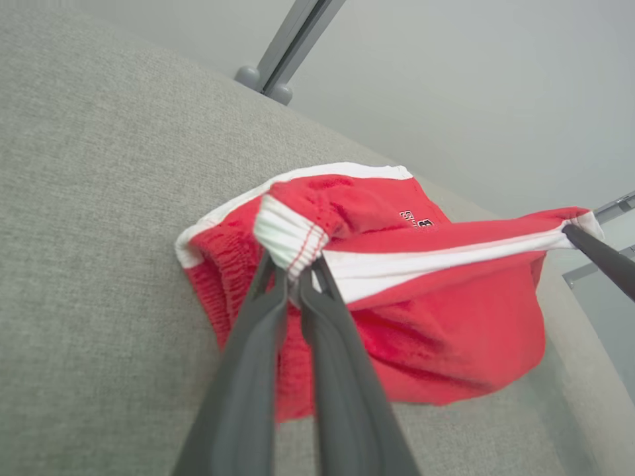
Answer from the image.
The camera's distance to the spot at x=456, y=125 comes out to 70 cm.
The spot at x=126, y=247 sits 14 cm from the camera.
Seen from the camera, the spot at x=169, y=272 lies at a depth of 14 cm.
Measured from the camera, the spot at x=106, y=329 is 12 cm away.
From the viewpoint of this photo, the spot at x=112, y=287 is 13 cm away.
From the viewpoint of this photo, the spot at x=457, y=121 is 69 cm away.
